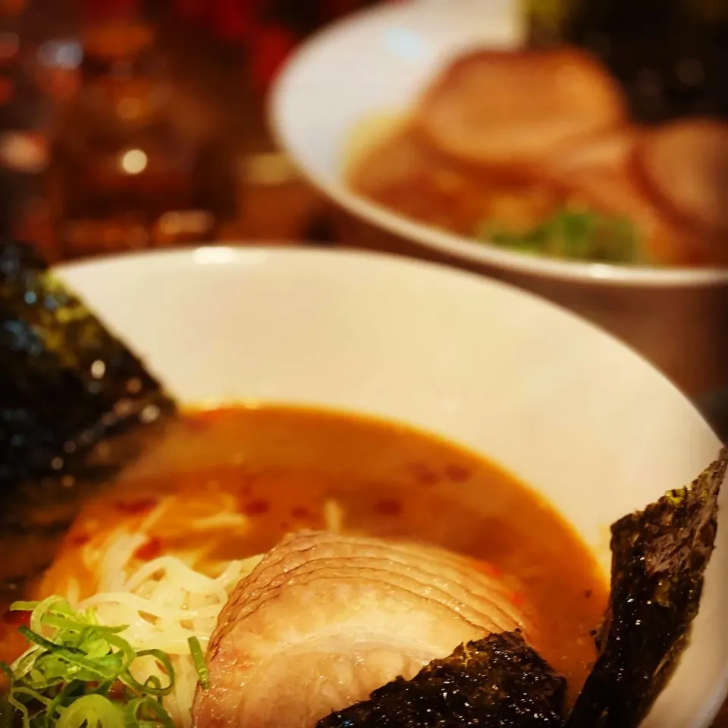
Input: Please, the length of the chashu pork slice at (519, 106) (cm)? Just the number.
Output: 8.3
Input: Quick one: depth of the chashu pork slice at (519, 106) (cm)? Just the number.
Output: 55.8
